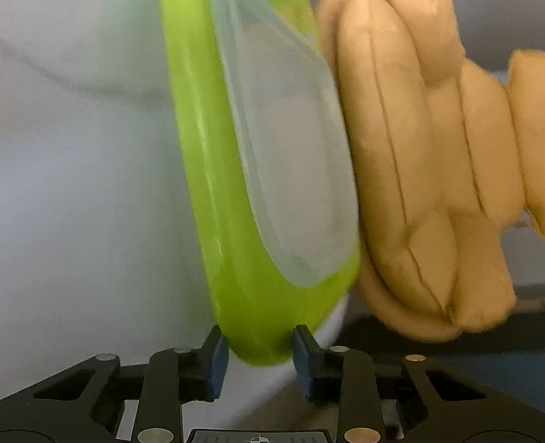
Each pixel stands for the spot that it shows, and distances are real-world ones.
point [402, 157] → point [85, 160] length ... 0.487 m
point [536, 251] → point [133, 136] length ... 5.122 m
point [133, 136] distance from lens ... 0.158 m
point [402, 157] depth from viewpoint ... 0.522 m
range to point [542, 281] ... 3.698 m
